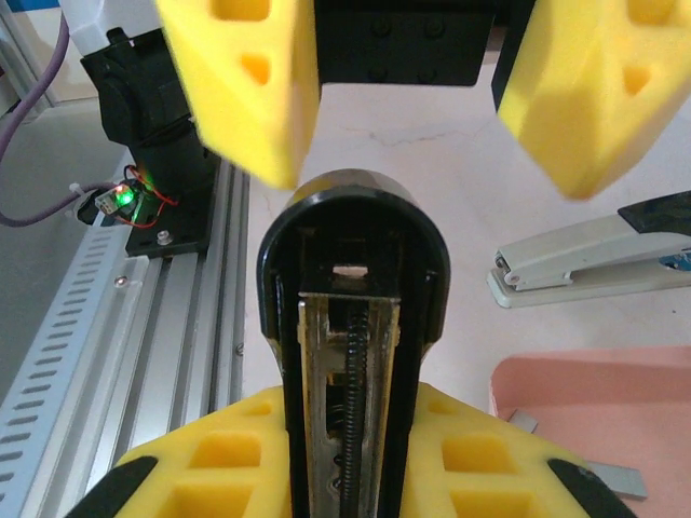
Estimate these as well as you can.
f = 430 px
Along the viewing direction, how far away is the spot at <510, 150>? 445 mm
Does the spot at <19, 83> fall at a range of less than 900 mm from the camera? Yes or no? yes
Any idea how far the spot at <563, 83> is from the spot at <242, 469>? 88 mm
